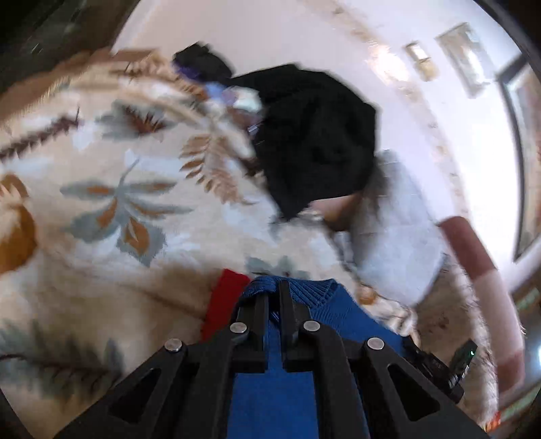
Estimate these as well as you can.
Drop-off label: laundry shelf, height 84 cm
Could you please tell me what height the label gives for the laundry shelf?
The label gives a height of 84 cm.
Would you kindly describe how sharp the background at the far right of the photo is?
Blurry and out of focus
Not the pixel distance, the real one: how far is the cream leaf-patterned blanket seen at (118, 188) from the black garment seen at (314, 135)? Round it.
About 0.41 m
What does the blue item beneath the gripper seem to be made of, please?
It seems to be made of soft fabric.
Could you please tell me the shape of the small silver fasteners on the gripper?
Round
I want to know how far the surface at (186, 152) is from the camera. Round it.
About 0.30 m
